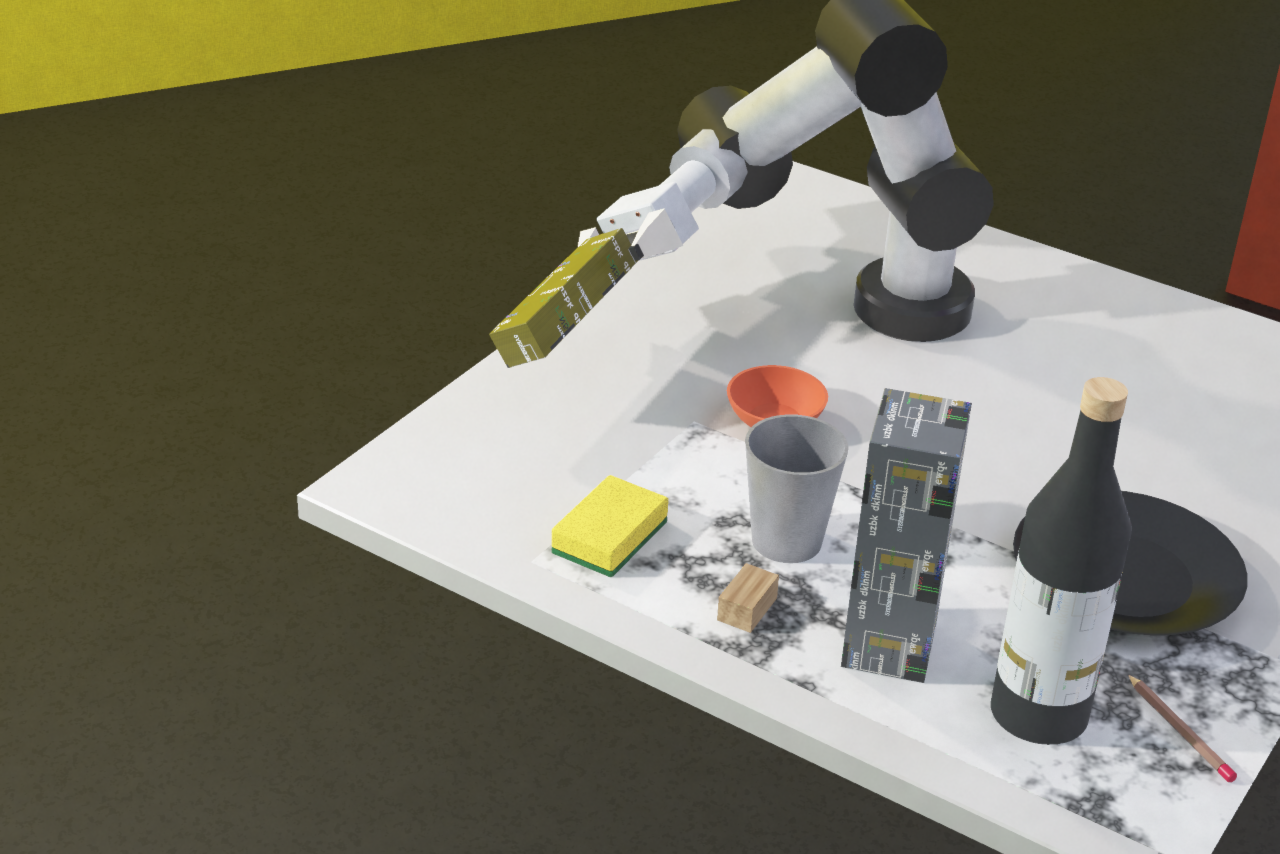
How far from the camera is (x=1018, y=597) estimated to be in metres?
1.491

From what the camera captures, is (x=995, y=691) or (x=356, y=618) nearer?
(x=995, y=691)

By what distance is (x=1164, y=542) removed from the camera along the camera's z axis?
1.742 metres

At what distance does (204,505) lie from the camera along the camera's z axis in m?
3.175

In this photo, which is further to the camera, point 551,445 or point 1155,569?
point 551,445

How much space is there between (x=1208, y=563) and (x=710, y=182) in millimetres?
614

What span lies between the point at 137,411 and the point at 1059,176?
6.407 feet

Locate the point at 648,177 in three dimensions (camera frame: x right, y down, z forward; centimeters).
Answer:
(1.7, -50.7, 411.7)

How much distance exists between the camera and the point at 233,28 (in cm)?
435.3

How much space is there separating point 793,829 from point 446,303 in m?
1.393

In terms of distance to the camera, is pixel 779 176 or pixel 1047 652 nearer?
pixel 1047 652

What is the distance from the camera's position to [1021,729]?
5.051 feet

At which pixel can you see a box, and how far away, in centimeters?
[904, 533], 151.5 centimeters

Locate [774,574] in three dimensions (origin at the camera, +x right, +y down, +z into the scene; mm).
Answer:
(110, 120, 1655)

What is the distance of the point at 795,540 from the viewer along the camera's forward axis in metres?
1.690

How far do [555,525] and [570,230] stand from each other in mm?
2280

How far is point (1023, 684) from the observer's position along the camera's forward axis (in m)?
1.517

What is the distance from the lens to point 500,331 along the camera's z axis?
1788 mm

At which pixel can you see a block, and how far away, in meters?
(747, 597), 1.630 meters
